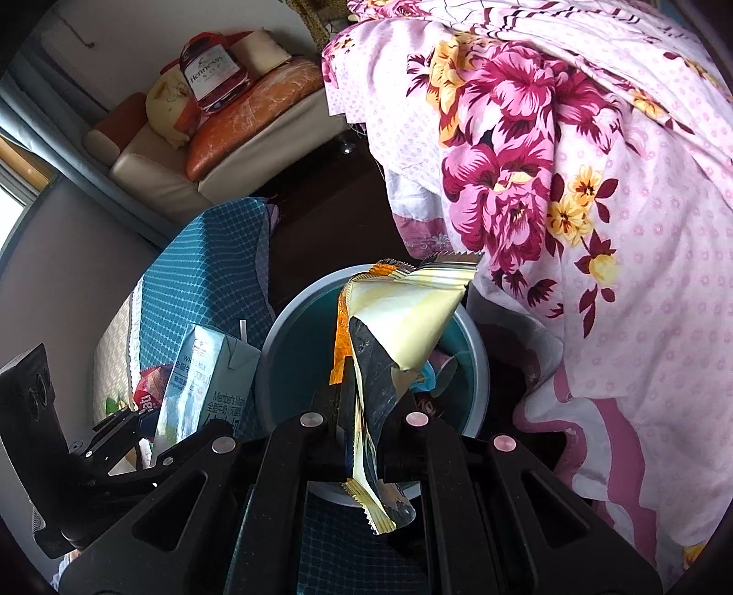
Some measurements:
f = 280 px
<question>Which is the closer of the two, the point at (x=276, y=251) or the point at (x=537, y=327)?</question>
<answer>the point at (x=537, y=327)</answer>
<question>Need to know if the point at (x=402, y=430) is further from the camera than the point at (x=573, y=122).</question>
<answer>no</answer>
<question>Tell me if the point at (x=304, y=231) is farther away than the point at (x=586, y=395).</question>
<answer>yes</answer>
